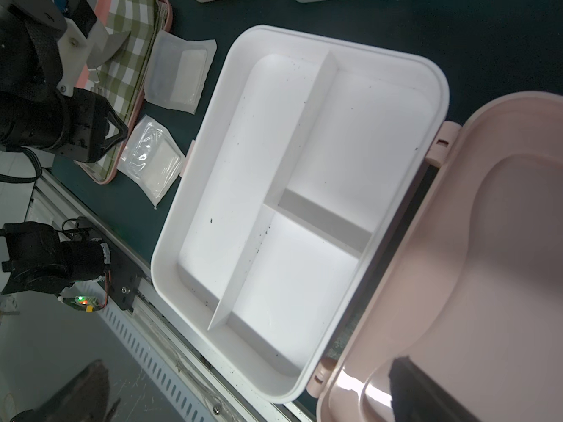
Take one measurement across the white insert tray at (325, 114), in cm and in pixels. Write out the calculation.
Actual span ~ 21.7 cm
Edges: (206, 339), (357, 44)
Span in the image = sqrt((357 - 206)**2 + (339 - 44)**2) = 331 px
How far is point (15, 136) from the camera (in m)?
0.248
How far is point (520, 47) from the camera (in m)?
0.234
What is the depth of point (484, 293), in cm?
16.2
